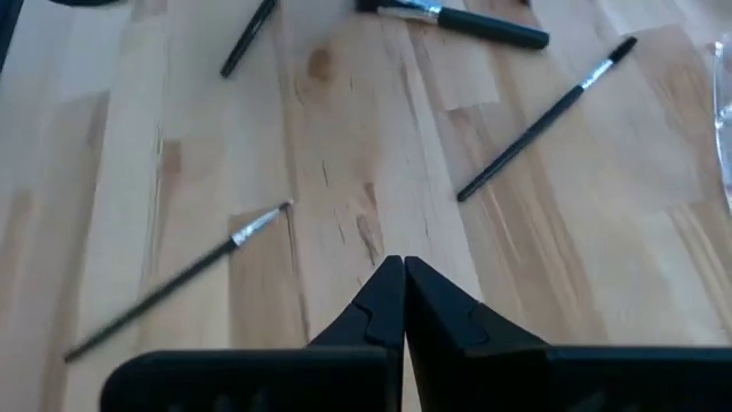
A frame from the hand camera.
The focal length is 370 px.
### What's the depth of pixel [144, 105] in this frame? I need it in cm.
Somewhere near 25.8 cm.

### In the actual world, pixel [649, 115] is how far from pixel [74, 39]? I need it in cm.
Roughly 41.6 cm.

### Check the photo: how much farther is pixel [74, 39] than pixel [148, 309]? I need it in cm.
It's 9.4 cm farther away.

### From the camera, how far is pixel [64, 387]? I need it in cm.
It's about 18.8 cm away.

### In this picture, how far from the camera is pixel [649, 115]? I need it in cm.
Approximately 21.5 cm.

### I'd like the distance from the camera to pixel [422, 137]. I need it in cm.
Roughly 22.5 cm.

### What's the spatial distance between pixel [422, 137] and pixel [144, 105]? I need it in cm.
About 19.6 cm.

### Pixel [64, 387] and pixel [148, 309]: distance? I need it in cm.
Roughly 5.3 cm in a straight line.

